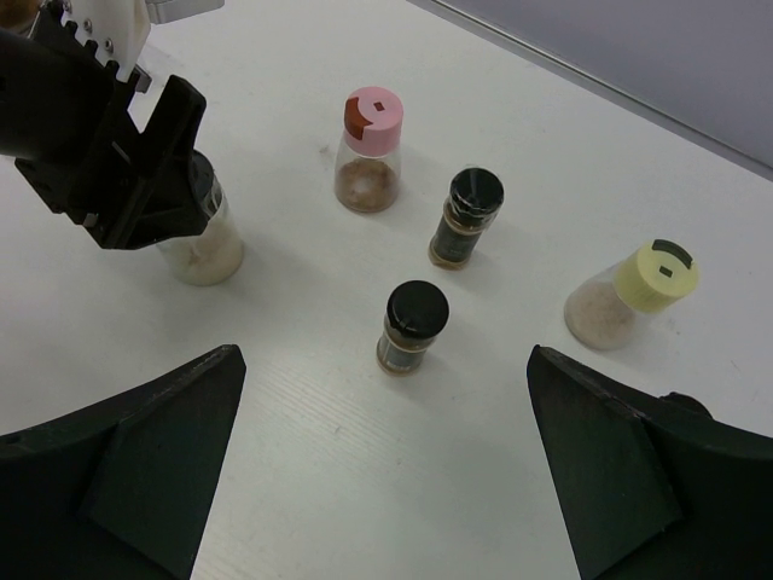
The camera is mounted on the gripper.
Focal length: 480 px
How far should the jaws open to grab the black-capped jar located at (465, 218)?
36mm.
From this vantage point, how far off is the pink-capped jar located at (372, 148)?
381mm.
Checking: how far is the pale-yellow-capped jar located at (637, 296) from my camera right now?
345mm.
